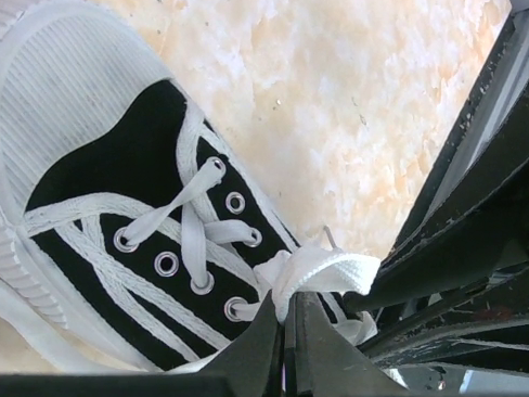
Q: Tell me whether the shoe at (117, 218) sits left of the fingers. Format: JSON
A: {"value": true}
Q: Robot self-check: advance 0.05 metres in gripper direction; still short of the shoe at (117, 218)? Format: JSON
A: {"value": false}
